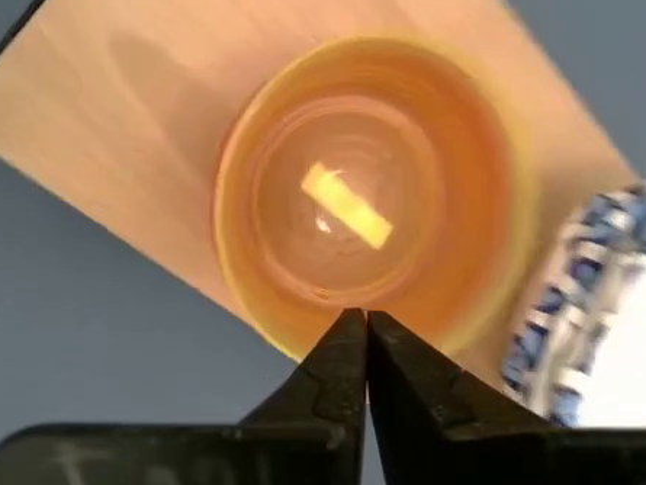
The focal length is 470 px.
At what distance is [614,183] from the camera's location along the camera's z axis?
0.921 feet

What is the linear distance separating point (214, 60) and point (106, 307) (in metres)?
0.13

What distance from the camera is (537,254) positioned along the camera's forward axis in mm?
271

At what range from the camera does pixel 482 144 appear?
18.6 cm

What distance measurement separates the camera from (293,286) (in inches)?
8.32

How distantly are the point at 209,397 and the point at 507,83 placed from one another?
233 millimetres

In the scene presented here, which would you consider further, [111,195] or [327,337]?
[111,195]

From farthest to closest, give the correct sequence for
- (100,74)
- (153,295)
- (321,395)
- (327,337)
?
(153,295) → (100,74) → (327,337) → (321,395)

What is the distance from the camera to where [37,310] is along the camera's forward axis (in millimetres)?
227

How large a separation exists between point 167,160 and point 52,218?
2.90 inches

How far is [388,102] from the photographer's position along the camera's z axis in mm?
195

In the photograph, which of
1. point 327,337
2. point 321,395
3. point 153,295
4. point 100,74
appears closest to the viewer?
point 321,395

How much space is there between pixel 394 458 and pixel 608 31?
0.35 meters

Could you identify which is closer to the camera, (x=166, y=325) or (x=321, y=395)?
(x=321, y=395)

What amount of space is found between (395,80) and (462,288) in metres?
0.09

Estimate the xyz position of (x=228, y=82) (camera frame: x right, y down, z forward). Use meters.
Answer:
(-0.039, -0.067, 0.197)

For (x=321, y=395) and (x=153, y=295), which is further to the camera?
(x=153, y=295)

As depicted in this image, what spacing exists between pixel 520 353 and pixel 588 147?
0.442 feet

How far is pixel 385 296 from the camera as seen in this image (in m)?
0.22

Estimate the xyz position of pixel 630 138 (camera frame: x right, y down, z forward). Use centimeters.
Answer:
(22.2, -7.5, 33.9)

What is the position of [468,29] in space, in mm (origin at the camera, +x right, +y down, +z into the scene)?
(71, -104, 229)

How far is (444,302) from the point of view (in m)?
0.20

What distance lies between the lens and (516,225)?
0.18 metres
